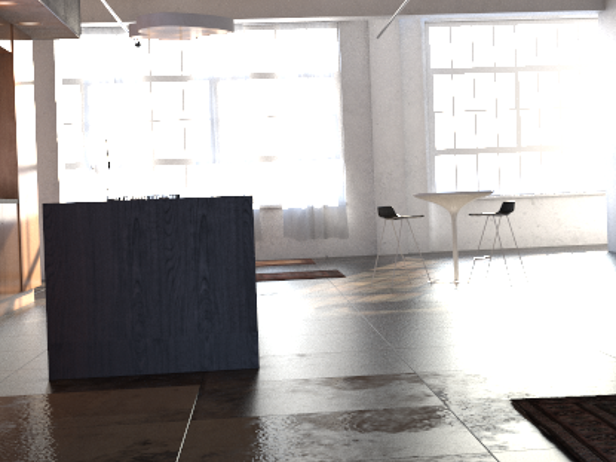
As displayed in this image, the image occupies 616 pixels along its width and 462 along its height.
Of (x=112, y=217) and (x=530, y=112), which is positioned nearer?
(x=112, y=217)

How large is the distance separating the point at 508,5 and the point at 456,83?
3156mm

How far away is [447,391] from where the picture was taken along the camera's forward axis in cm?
613

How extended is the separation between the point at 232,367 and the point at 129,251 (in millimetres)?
852

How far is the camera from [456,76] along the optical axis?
21.4 metres

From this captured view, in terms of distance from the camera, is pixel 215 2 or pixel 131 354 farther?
pixel 215 2

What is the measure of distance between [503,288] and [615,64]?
22.2ft

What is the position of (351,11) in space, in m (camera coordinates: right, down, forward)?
(0.60, -3.08, 18.31)

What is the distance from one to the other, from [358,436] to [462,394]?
3.42 ft

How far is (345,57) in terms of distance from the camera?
2107 cm

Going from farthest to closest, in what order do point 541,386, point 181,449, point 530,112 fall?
point 530,112 > point 541,386 > point 181,449

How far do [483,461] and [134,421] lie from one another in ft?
6.05

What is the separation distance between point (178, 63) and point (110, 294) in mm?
14118

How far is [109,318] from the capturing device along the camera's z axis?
289 inches

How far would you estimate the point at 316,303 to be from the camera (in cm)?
1172

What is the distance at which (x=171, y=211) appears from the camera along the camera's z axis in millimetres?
7336

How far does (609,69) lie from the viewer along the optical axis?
1838 centimetres

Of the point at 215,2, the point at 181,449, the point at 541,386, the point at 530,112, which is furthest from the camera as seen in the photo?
the point at 530,112

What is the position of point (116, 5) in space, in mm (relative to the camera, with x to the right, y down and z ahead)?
(-2616, -3100, 18194)

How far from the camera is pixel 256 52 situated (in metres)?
21.1

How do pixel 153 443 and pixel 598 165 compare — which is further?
pixel 598 165

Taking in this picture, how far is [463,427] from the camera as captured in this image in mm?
5173

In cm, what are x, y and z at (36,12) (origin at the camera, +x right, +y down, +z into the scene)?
(-244, -198, 1204)
